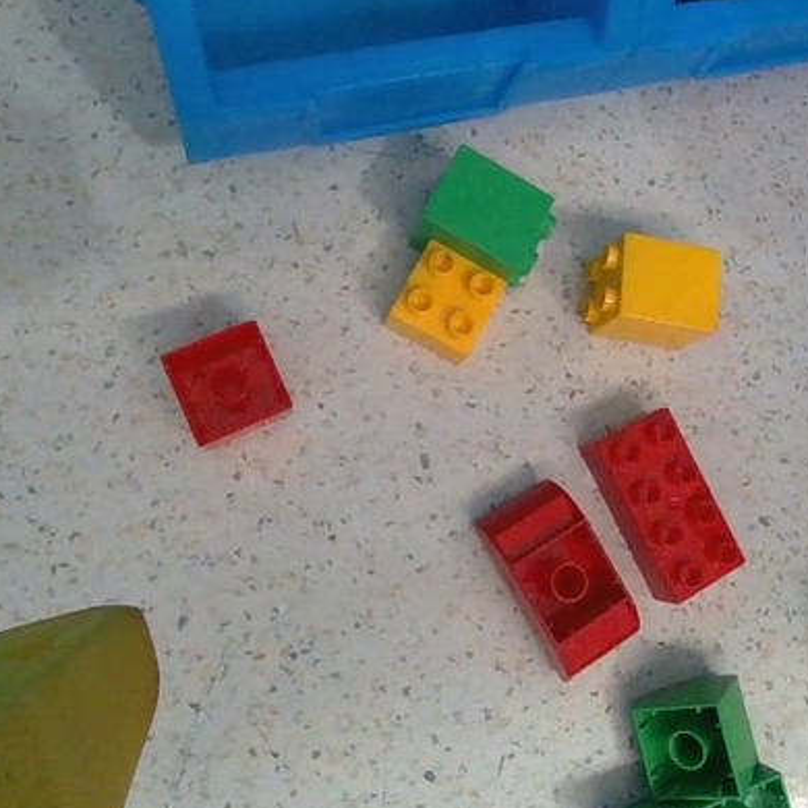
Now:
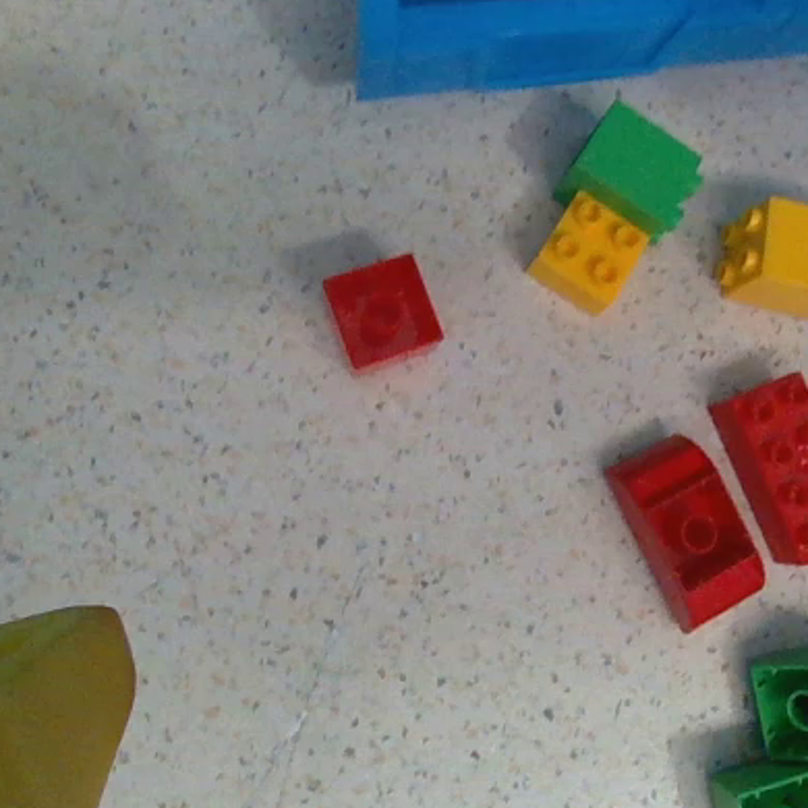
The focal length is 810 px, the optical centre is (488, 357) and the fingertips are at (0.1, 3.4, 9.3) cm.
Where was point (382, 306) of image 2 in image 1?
[228, 375]
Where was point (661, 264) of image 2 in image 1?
[526, 304]
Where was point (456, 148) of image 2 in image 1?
[306, 200]
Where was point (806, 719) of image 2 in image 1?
[688, 758]
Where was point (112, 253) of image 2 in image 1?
out of view
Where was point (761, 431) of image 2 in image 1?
[629, 473]
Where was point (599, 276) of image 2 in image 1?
[455, 327]
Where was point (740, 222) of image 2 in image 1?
[599, 259]
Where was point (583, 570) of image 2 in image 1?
[458, 626]
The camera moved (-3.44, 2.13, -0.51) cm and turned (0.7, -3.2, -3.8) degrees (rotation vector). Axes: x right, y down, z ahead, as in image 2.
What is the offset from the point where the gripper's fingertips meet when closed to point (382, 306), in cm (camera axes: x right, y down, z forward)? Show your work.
Same point in image 1: (228, 375)
Lens distortion: small
Corrected for the turn = (228, 375) rotated by (-0.7, 3.2, 3.8) degrees = (276, 369)
Shift in x = 276 - 382 = -106 px
Pixels from centre = 276 - 488 = -212 px
Depth = (focal length * move right - pixels from centre * move ahead) / shift = (810 * (-3.44) - (-212) * (-0.51)) / (-106) = (-2786.4 - 108.12) / (-106) = -2894.52 / (-106) = 27.3 cm
Right of the camera = (x - centre x) * depth / focal length = (382 - 488) * 27.3 / 810 = -3.6 cm
Down from the camera = (y - centre y) * depth / focal length = (306 - 357) * 27.3 / 810 = -1.7 cm
From the fingertips = (right, down, depth) - fingertips = (-3.6, -1.7, 27.3) - (0.1, 3.4, 9.3) = (-3.7, -5.1, 18.0) cm
Between the fingers? no
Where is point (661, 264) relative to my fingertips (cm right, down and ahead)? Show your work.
Same point in image 1: (526, 304)
Lens distortion: small
Corrected for the turn = (526, 304) rotated by (-0.7, 3.2, 3.8) degrees = (575, 318)
Shift in x = 575 - 661 = -86 px
Pixels from centre = 575 - 488 = 87 px
Depth = (focal length * move right - pixels from centre * move ahead) / shift = (810 * (-3.44) - 87 * (-0.51)) / (-86) = (-2786.4 - (-44.37)) / (-86) = -2742.03 / (-86) = 31.9 cm
Right of the camera = (x - centre x) * depth / focal length = (661 - 488) * 31.9 / 810 = 6.8 cm
Down from the camera = (y - centre y) * depth / focal length = (264 - 357) * 31.9 / 810 = -3.7 cm
From the fingertips = (right, down, depth) - fingertips = (6.8, -3.7, 31.9) - (0.1, 3.4, 9.3) = (6.7, -7.1, 22.6) cm
Between the fingers? no
